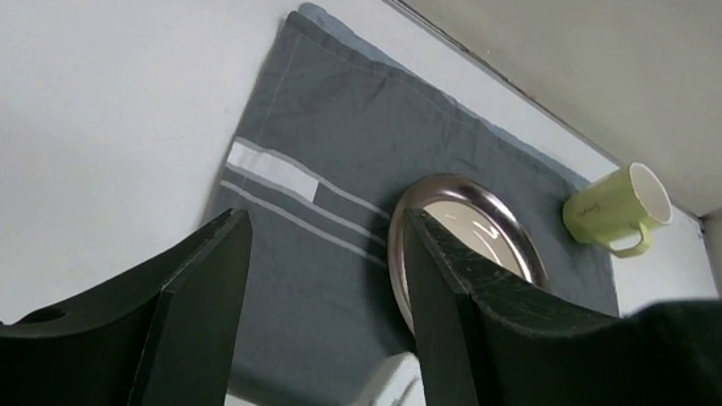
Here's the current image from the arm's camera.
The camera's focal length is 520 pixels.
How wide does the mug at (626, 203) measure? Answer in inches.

Somewhere near 4.8 inches.

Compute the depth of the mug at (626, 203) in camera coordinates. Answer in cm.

I'd say 61.1 centimeters.

